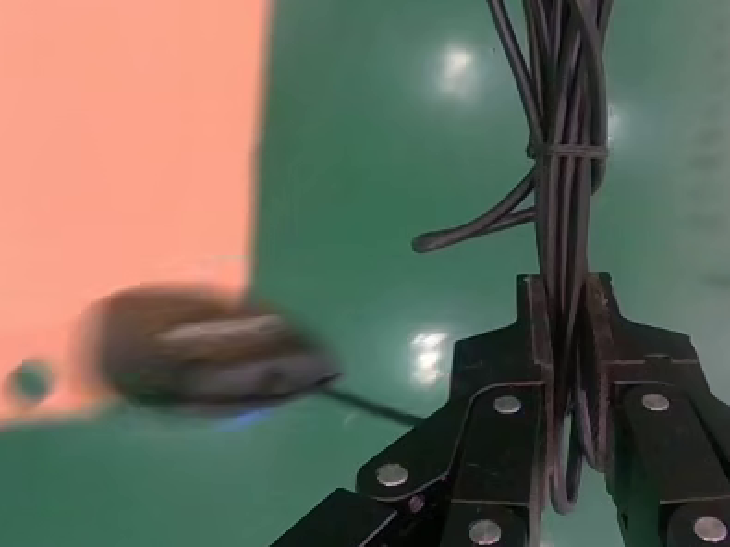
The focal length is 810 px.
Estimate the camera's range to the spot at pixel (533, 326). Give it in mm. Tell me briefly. About 136 mm.
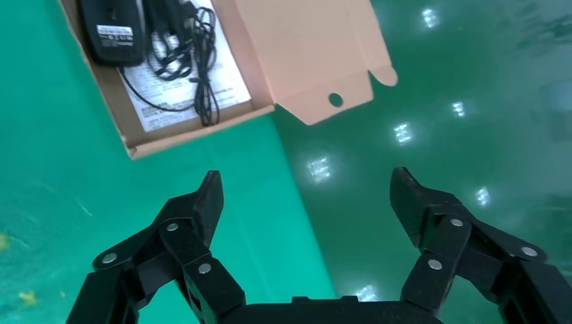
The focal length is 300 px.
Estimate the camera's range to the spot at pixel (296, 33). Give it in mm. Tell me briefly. About 402 mm.
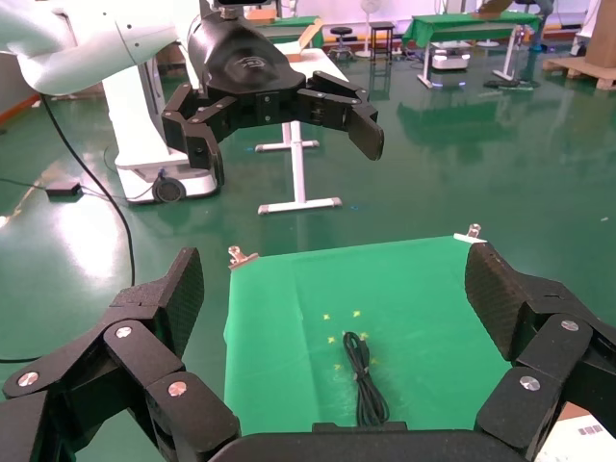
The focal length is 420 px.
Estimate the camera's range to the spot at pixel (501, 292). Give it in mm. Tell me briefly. About 125 mm.
